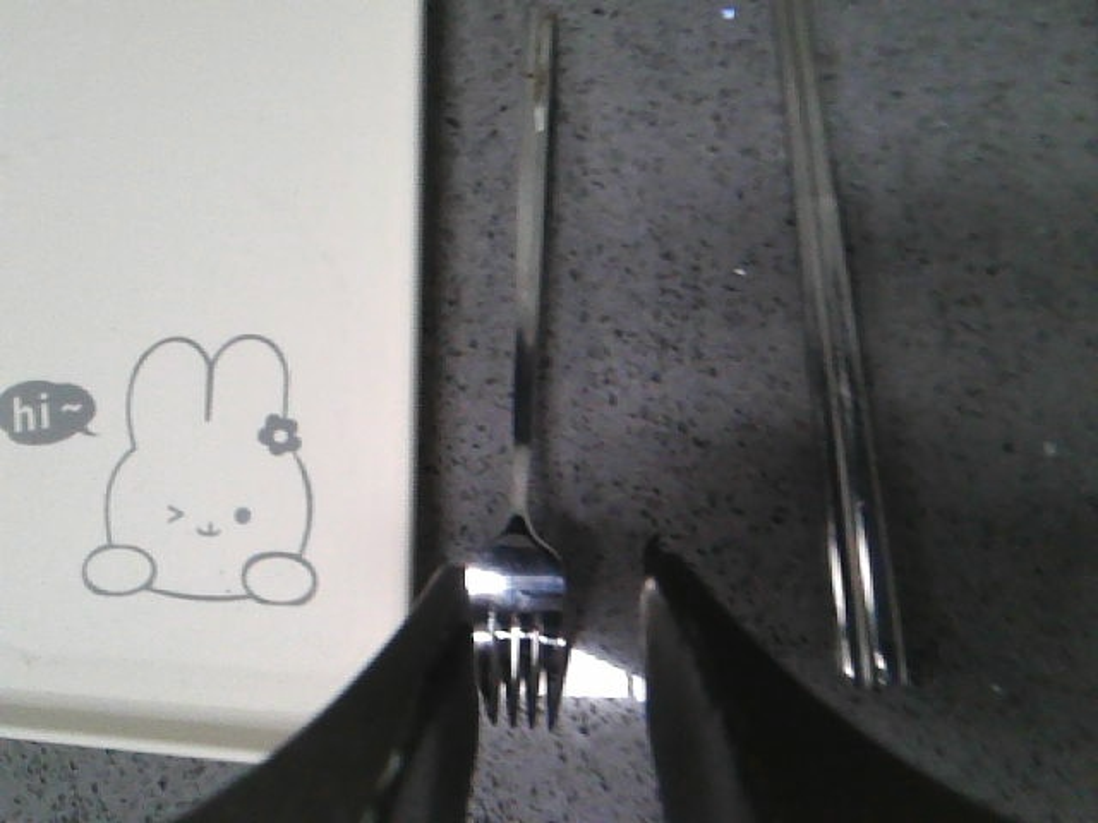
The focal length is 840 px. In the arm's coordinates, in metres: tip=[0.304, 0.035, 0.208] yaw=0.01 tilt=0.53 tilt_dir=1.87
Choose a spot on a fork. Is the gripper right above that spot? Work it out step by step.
Fork: pixel (517, 587)
Spot straight below the gripper: (626, 573)
Error right in the picture ≈ -0.025 m
Error up in the picture ≈ -0.003 m
Picture right, in the arm's axes = (cos(yaw), sin(yaw)) = (cos(0.01), sin(0.01)) = (1.000, 0.010)
Picture up, in the arm's axes = (-sin(yaw), cos(yaw)) = (-0.010, 1.000)
Move = error right × picture right + error up × picture up = -0.025 × (1.000, 0.010) + (-0.003) × (-0.010, 1.000) = (-0.025, -0.003) m
New position = tip + move = (0.304, 0.035) + (-0.025, -0.003) = (0.279, 0.032) m
Length of the move = √((-0.025)² + (-0.003)²) = 0.025 m
Lined up (within 0.02 m)? 0.025 ≥ 0.02, so no
